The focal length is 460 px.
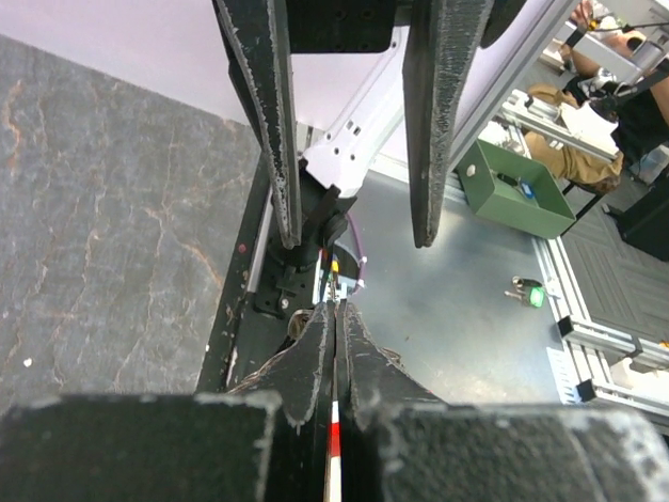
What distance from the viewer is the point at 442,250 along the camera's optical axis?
758 millimetres

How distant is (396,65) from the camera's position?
0.455m

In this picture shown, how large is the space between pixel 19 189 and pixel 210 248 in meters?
0.220

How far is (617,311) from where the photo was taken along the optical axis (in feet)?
7.648

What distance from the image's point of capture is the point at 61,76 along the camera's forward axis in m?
0.664

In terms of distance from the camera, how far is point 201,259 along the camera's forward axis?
0.563m

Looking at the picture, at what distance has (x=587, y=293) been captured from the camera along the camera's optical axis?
7.618ft

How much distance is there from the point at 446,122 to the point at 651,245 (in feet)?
11.166

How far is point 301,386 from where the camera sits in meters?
0.082

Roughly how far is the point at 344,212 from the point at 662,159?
410.8 cm

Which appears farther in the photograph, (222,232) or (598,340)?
(598,340)

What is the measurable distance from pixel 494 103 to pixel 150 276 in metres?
0.590

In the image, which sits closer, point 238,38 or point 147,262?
point 238,38

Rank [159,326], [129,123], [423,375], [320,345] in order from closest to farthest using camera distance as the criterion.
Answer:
[320,345] → [159,326] → [423,375] → [129,123]

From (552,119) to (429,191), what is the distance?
138.2 cm

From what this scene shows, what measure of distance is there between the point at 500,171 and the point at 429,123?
92.1 centimetres

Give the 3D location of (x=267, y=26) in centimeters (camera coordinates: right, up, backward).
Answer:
(-1.7, 5.7, -11.7)

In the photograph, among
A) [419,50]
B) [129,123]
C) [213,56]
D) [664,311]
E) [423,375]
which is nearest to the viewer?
[419,50]

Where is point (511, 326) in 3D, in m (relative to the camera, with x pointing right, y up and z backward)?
(0.275, -0.117, -0.707)

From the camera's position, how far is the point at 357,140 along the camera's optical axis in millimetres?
473

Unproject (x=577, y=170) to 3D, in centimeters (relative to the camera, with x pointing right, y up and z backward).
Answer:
(79.3, 26.3, -148.3)

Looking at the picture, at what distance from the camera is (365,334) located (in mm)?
116

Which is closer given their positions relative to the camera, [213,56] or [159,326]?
[159,326]
